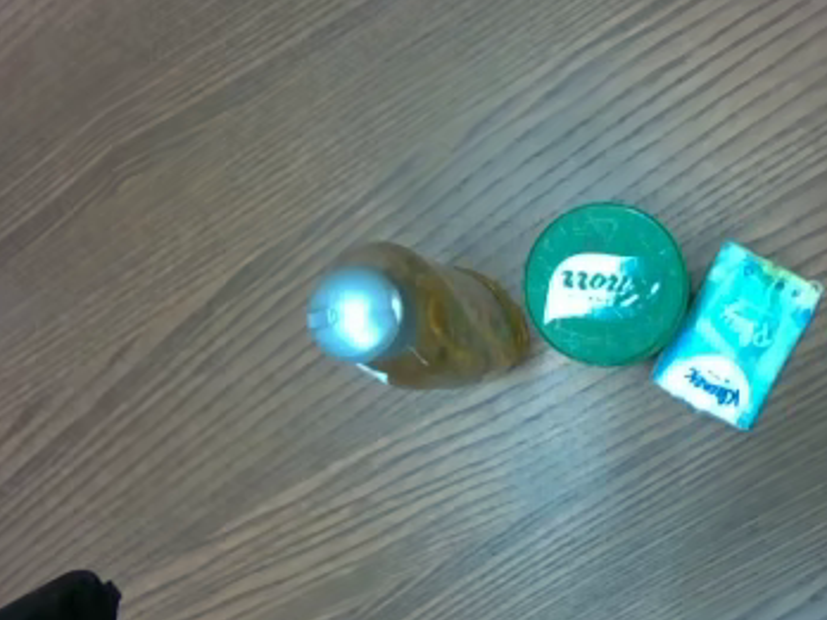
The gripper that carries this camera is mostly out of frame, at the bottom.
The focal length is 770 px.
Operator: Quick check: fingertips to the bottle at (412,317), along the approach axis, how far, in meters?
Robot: About 0.149 m along the axis.
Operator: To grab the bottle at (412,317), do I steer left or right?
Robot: Left, no doubt.
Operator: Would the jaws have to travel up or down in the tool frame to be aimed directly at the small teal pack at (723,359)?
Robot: The gripper should go down.
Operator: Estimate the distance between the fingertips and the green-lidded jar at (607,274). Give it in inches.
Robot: It measures 8.4 in.
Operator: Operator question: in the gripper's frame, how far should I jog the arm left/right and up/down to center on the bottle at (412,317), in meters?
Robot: Shift 0.035 m left and 0.023 m down.
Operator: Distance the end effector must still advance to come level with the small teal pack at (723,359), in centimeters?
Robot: 24.0 cm in the pointing direction.
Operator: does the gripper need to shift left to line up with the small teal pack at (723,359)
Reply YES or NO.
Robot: NO
